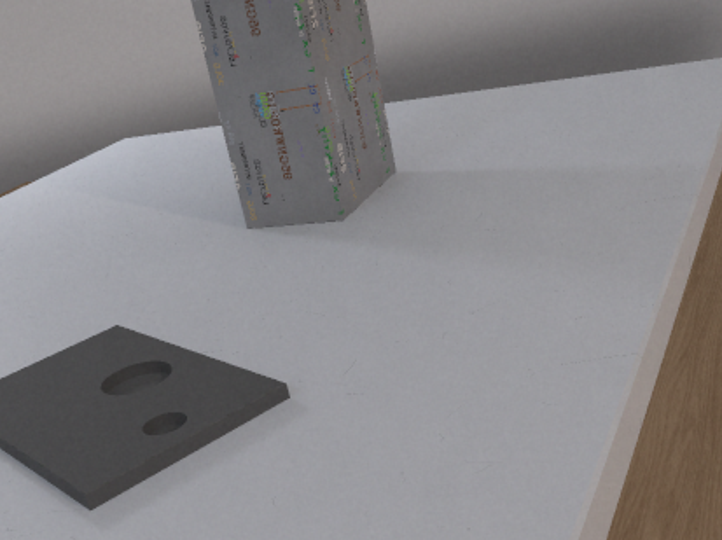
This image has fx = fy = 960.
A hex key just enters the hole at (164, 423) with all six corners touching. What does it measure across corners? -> 2 centimeters
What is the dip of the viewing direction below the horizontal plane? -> 19 degrees
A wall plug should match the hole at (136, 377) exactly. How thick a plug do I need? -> 4 centimeters
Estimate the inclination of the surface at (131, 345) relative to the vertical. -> 90 degrees
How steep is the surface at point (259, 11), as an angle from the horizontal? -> 90 degrees
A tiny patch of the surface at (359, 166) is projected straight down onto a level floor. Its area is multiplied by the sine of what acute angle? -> 0 degrees
